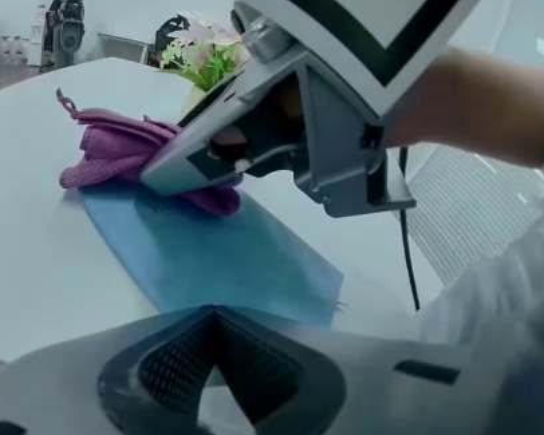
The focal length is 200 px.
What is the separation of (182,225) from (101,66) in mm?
663

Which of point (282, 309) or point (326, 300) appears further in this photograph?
point (326, 300)

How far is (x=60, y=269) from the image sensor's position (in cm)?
7.5

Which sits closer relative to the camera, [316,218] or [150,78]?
[316,218]

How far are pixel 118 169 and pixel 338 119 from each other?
14.0 cm

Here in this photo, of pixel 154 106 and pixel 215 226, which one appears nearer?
pixel 215 226

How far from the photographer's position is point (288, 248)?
197 millimetres

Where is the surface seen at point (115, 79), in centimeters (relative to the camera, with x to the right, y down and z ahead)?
(-35.9, -34.3, 32.8)

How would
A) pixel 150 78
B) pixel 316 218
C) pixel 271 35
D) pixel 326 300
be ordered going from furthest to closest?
pixel 150 78, pixel 316 218, pixel 326 300, pixel 271 35

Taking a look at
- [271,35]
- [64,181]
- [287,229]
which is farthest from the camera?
[287,229]

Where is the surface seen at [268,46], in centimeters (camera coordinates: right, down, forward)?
(0.3, -7.2, 7.1)

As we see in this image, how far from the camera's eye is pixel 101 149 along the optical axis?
99mm

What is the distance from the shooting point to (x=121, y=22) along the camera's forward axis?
1.752 m

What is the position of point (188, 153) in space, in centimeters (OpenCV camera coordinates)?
(-4.7, -3.7, 10.5)

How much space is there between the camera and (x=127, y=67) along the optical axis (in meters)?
0.455

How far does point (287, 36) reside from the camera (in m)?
0.066

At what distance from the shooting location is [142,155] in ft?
0.389

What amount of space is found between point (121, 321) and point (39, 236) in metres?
0.080

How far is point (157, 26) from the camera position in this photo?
78.56 inches

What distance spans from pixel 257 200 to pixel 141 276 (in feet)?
0.556

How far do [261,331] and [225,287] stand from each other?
0.071m

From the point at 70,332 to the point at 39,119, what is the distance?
0.264 m

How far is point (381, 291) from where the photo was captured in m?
0.249
